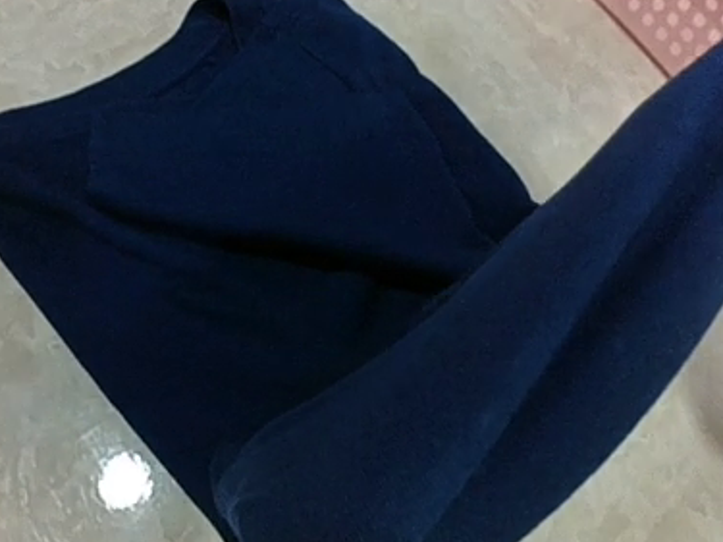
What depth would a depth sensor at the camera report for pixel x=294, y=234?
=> 0.284 metres
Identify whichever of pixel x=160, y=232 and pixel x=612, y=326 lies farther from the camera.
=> Pixel x=160, y=232
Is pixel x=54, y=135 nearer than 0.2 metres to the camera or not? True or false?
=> False
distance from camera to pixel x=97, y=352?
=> 0.254 metres
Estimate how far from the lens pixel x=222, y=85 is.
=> 0.325 metres
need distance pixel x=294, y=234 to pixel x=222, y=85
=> 0.099 metres
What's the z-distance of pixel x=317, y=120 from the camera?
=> 0.322 metres
